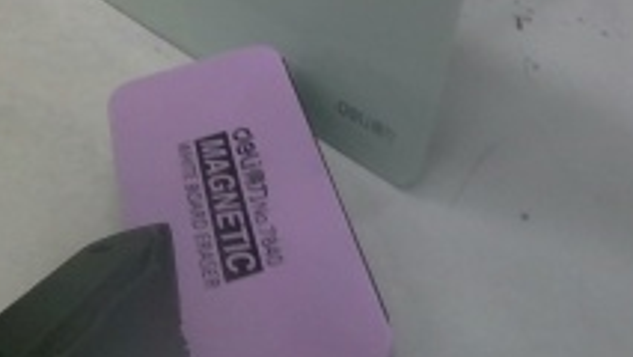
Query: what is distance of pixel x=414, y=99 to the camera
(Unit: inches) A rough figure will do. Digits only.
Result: 7
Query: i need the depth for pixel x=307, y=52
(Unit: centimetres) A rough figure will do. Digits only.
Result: 20
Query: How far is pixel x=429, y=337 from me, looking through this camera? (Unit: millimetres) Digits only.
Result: 155
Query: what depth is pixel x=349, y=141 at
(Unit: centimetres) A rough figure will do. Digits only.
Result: 20
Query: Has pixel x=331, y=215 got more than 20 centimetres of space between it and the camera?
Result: nope
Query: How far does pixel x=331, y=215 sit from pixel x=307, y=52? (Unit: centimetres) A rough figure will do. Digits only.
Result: 7
